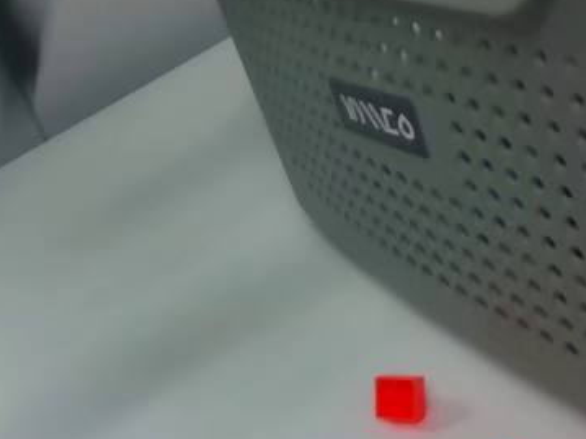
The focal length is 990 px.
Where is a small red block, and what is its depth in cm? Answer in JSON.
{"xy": [397, 392], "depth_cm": 36.8}
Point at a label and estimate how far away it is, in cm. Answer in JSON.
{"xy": [379, 115], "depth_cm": 33.7}
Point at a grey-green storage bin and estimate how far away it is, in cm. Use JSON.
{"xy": [459, 69], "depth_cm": 27.7}
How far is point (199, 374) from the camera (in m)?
0.442
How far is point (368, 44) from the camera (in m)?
0.317
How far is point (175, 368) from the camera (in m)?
0.454
